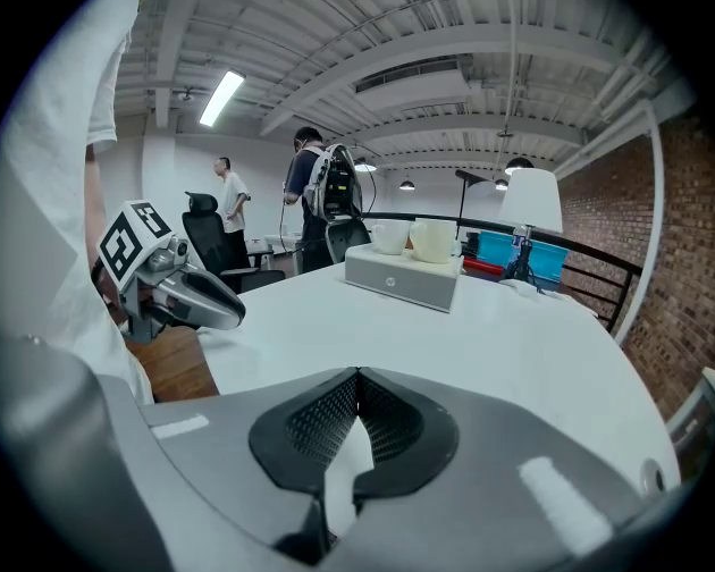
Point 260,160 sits 2807 millimetres from the camera.
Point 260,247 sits 3116 millimetres from the camera.
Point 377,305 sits 315 millimetres from the camera.
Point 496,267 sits 581 millimetres from the camera.
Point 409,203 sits 5338 millimetres from the camera.
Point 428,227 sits 301 millimetres from the camera.
